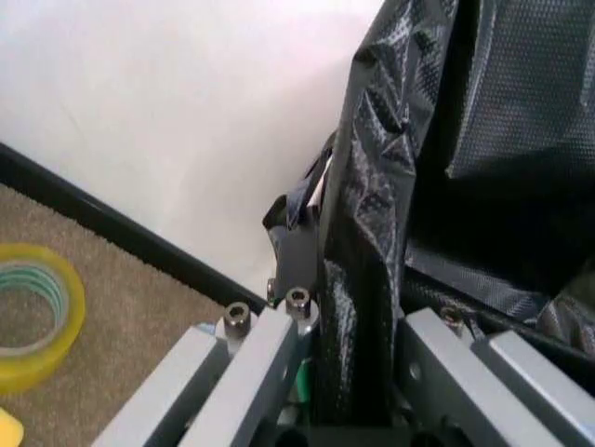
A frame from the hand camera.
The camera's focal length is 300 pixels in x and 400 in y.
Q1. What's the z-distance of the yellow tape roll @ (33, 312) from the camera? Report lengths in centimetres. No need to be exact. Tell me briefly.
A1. The depth is 36 centimetres.

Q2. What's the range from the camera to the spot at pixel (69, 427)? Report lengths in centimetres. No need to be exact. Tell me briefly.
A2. Estimated at 34 centimetres.

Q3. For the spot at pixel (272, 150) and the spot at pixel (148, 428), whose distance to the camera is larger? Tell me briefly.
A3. Probably the spot at pixel (272, 150).

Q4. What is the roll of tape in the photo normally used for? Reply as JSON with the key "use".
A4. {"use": "sticking things together or sealing packages"}

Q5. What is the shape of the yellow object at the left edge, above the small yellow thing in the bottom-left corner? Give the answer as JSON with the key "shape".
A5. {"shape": "ring"}

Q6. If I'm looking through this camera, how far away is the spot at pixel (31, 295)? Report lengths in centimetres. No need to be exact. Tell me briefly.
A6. I'd say 37 centimetres.

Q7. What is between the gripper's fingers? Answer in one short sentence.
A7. A fold of shiny black material is between the gripper's fingers.

